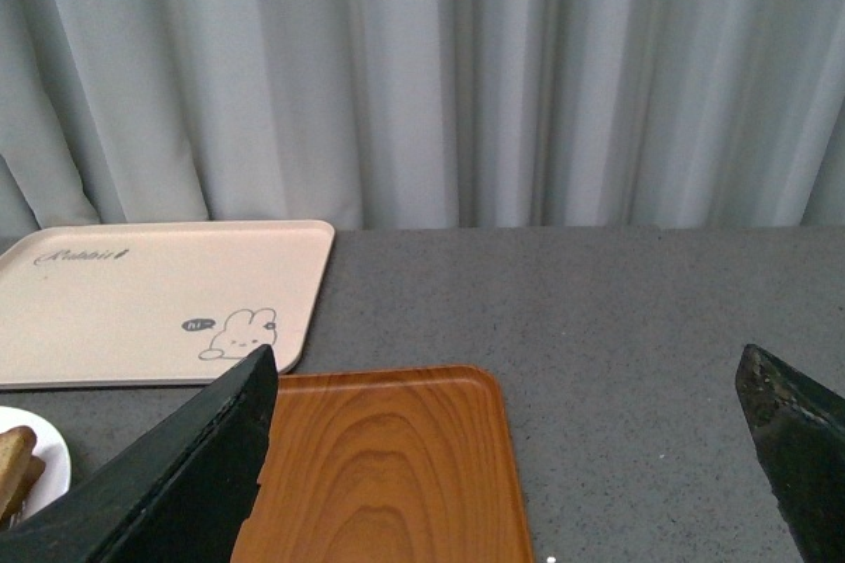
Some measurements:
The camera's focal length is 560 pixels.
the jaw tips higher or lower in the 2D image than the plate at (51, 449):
Higher.
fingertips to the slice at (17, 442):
16.4 inches.
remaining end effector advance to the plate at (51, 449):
7.4 inches.
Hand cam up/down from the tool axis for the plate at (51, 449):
Down.
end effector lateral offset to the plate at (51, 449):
11.6 inches left.
